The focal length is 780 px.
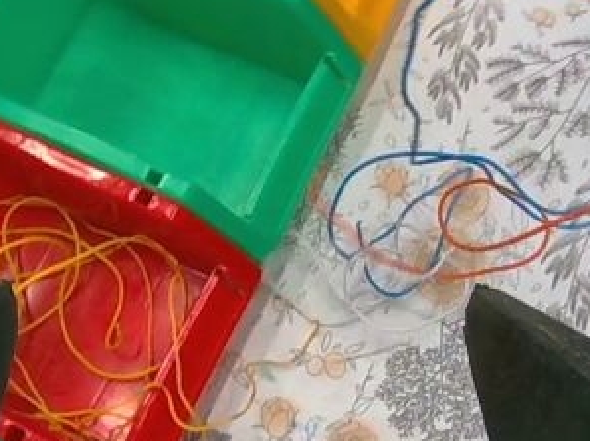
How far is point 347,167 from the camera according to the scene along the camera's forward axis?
426 millimetres

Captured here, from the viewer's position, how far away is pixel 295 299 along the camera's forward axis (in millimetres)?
404

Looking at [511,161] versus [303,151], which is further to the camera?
[511,161]

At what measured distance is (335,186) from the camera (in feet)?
1.386

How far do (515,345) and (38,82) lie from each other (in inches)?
14.23

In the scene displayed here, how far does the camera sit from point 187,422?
0.359 meters

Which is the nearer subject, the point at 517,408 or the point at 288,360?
the point at 517,408

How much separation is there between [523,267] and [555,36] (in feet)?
0.455

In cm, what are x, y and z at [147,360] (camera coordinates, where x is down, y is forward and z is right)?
(7.1, 39.0, -7.5)

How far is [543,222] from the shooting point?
41.9cm

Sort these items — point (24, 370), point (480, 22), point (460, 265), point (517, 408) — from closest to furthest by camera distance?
point (517, 408) < point (24, 370) < point (460, 265) < point (480, 22)

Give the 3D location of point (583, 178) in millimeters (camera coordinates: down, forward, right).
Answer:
(-22, 426, 154)

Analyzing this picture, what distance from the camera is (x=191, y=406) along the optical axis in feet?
1.168

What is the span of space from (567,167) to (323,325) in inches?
6.23

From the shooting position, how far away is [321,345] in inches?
15.66

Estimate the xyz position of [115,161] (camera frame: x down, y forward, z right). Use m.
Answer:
(-0.026, 0.339, -0.079)

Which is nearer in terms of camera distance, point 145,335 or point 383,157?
point 145,335

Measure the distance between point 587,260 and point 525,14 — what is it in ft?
0.482

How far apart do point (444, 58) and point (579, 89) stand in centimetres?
7.6

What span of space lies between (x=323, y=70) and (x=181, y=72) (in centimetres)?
9.1

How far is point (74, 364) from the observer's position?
388 millimetres

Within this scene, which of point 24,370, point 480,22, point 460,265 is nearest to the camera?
point 24,370

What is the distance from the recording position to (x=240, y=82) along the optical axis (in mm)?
435
